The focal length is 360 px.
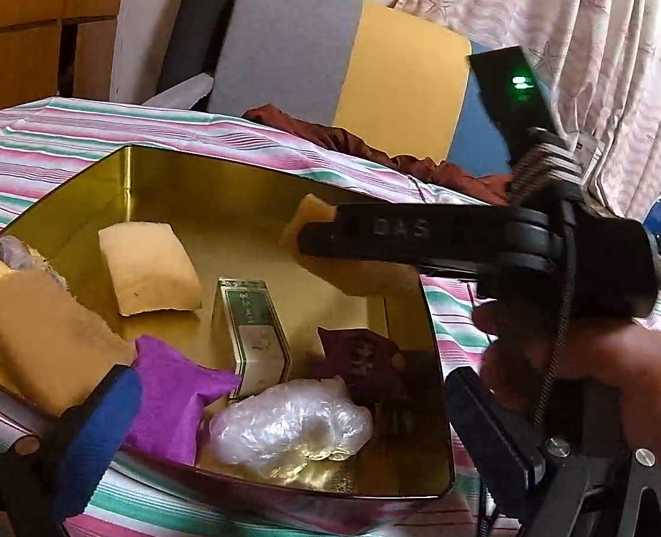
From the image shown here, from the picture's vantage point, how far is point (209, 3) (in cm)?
88.0

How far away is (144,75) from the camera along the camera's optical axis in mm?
1135

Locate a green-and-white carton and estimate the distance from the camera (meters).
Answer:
(255, 329), 0.189 meters

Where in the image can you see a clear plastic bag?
(293, 424)

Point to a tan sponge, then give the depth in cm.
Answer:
[45,338], 12.1 cm

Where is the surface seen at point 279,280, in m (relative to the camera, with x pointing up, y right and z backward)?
(-0.009, -0.040, -0.286)

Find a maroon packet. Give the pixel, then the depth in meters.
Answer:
(355, 358), 0.199 meters

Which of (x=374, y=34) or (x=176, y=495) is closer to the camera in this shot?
(x=176, y=495)

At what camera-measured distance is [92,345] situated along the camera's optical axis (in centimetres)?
13.3

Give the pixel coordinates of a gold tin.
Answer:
[175, 169]

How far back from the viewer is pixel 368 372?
19.5cm

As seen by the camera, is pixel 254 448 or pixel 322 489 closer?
pixel 254 448

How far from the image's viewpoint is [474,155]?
1.091 metres

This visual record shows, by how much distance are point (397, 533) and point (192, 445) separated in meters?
0.114

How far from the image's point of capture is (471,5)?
1.002 m

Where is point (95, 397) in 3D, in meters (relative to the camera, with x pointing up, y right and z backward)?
(-0.036, -0.063, -0.079)

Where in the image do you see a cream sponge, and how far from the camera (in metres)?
(149, 270), 0.201 metres

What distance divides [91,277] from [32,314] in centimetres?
10.9

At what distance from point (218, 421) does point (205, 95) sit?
96.7 cm

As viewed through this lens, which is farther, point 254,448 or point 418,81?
point 418,81

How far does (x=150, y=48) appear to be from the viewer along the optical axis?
1075mm

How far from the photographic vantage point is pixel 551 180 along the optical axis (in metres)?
0.105

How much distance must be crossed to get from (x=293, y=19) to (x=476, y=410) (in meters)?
1.120
